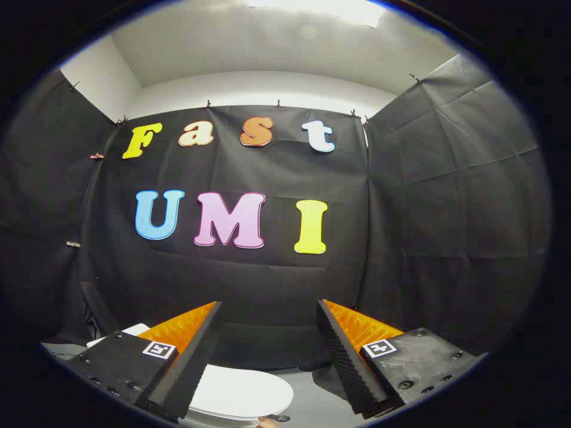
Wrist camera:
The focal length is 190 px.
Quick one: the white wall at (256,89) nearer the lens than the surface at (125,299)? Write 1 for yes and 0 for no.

0

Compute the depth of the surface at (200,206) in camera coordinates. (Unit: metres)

Looks like 0.912 m.

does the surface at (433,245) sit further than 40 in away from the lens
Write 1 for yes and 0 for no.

0

